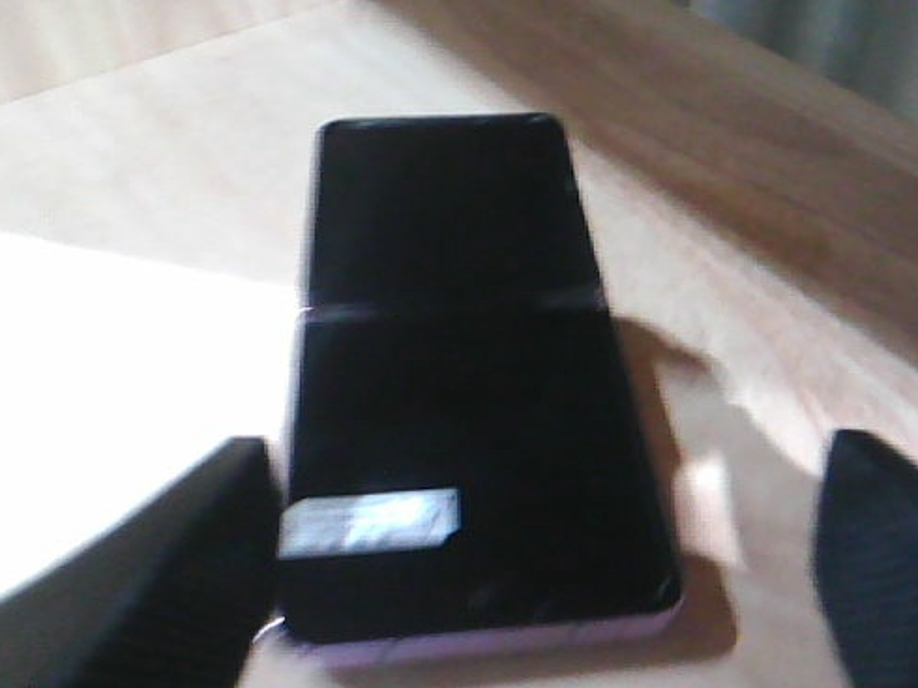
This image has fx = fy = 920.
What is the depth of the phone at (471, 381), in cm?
21.8
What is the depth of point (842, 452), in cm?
11.1
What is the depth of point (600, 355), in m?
0.228
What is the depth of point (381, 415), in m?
0.212
